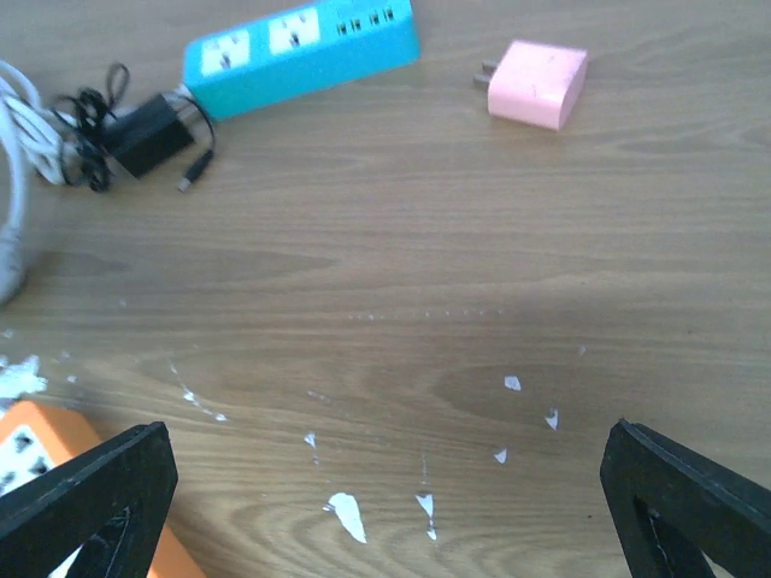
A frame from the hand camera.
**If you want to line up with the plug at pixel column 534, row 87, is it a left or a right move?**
right

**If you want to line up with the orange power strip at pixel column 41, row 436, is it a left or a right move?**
left

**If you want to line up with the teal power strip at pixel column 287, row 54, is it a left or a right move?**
left

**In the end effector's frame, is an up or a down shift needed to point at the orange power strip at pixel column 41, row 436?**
down

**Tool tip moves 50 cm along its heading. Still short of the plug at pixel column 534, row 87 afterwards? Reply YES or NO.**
NO

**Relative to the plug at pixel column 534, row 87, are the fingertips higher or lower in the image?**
lower

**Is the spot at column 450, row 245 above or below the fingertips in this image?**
above

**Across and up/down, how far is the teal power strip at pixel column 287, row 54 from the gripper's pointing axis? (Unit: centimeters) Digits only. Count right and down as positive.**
(-6.5, -7.5)

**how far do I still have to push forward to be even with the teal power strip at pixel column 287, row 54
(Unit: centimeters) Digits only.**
26.8

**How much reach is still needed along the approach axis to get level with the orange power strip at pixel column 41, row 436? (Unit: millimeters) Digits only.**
93

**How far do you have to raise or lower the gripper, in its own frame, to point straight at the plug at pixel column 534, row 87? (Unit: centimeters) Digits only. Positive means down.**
-5.9

